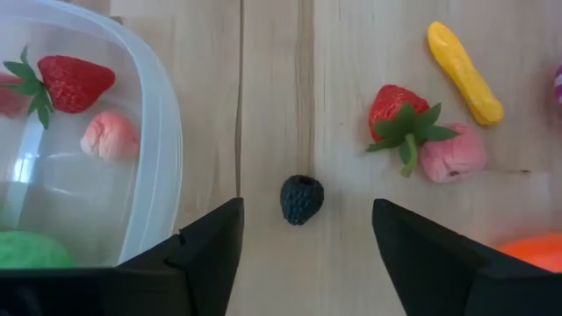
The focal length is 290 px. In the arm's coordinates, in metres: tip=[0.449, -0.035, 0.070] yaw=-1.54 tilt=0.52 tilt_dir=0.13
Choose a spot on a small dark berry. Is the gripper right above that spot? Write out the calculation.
Small dark berry: at (301, 199)
Going straight down, the gripper lands at: (308, 210)
Gap right in the image ≈ -0.004 m
Gap up in the image ≈ 0.005 m
Image right, in the arm's axes = (cos(yaw), sin(yaw)) = (cos(-1.54), sin(-1.54)) = (0.031, -1.000)
Image up, in the arm's axes = (-sin(yaw), cos(yaw)) = (1.000, 0.031)
Move = gap right * image right + gap up * image up = -0.004 * (0.031, -1.000) + 0.005 * (1.000, 0.031) = (0.005, 0.004) m
Target = tip + move = (0.449, -0.035) + (0.005, 0.004) = (0.454, -0.031) m
Length of the move = sqrt(0.005^2 + 0.004^2) = 0.006 m
Lined up (within 0.02 m)? 0.006 < 0.02, so yes
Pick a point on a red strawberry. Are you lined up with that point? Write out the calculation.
Red strawberry: at (74, 81)
Going straight down, the gripper lands at: (308, 210)
Gap right in the image ≈ -0.122 m
Gap up in the image ≈ 0.067 m
Image right, in the arm's axes = (cos(yaw), sin(yaw)) = (cos(-1.54), sin(-1.54)) = (0.031, -1.000)
Image up, in the arm's axes = (-sin(yaw), cos(yaw)) = (1.000, 0.031)
Move = gap right * image right + gap up * image up = -0.122 * (0.031, -1.000) + 0.067 * (1.000, 0.031) = (0.063, 0.124) m
Target = tip + move = (0.449, -0.035) + (0.063, 0.124) = (0.512, 0.089) m
Length of the move = sqrt(0.063^2 + 0.124^2) = 0.139 m
Lined up (within 0.02 m)? 0.139 >= 0.02, so no
